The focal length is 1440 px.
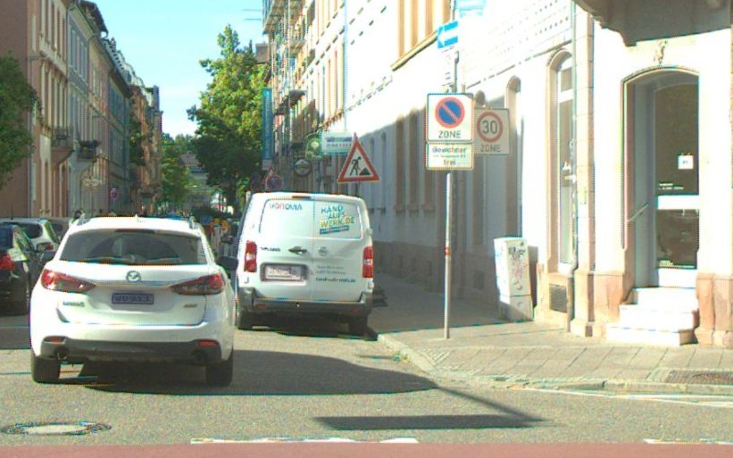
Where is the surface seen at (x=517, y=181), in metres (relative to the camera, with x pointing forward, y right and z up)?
(22.88, 2.37, 0.71)

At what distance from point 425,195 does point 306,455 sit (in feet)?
75.6

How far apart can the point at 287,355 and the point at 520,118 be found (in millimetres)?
7938

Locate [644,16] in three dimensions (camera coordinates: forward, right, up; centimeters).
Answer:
(1717, 326, 239)

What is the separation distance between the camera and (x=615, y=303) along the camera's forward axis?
1754 cm

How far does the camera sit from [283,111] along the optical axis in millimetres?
73326

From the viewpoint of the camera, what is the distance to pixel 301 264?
19.5m

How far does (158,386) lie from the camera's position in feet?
41.2

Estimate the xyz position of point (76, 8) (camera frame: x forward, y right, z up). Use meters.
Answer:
(74.32, -15.12, 10.95)

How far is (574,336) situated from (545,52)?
469cm

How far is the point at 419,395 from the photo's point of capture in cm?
1243

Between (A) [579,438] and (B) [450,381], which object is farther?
(B) [450,381]

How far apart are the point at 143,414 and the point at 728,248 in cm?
803

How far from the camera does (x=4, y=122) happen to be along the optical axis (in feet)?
110

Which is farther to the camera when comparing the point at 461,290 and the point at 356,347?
the point at 461,290

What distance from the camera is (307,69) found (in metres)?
64.8

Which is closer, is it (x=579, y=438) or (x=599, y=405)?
(x=579, y=438)

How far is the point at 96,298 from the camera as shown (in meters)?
11.9

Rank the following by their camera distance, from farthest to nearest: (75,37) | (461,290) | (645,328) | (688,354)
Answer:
(75,37) → (461,290) → (645,328) → (688,354)

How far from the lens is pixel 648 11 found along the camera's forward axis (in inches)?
674

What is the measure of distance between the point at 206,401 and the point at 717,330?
7.00 metres

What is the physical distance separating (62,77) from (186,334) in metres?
58.6

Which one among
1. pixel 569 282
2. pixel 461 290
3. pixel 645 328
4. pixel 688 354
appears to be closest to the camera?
pixel 688 354
